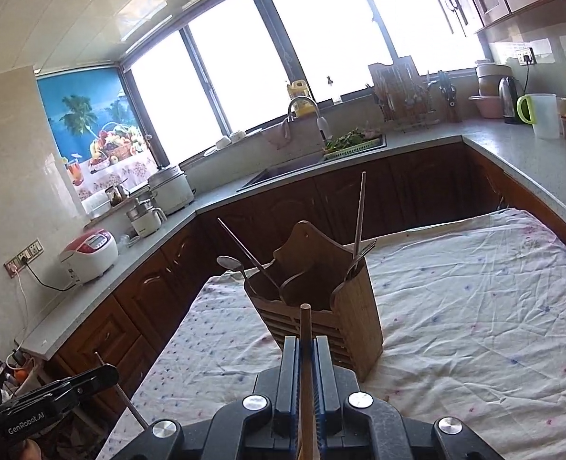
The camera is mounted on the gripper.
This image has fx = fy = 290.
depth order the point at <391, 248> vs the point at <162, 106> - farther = the point at <162, 106>
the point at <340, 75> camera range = 173.1 cm
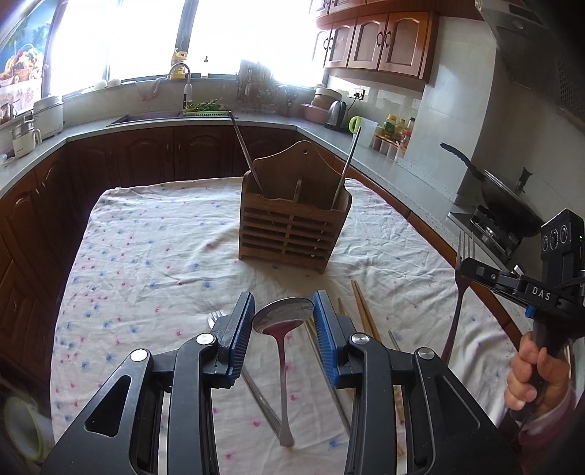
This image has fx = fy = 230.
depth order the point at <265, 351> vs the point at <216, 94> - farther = the point at <216, 94>
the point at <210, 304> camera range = 27.8 cm
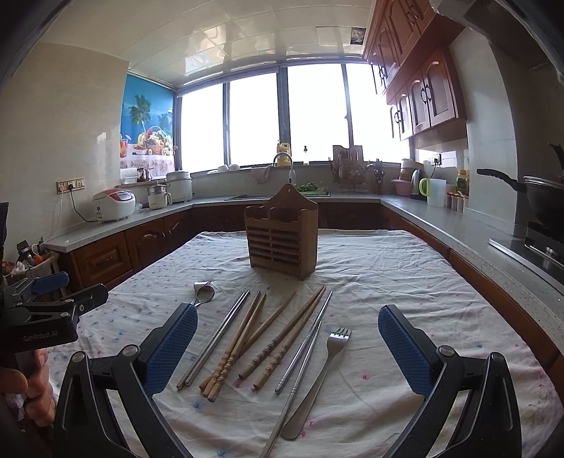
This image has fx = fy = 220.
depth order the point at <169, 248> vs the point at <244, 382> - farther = the point at <169, 248>
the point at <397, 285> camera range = 36.7 cm
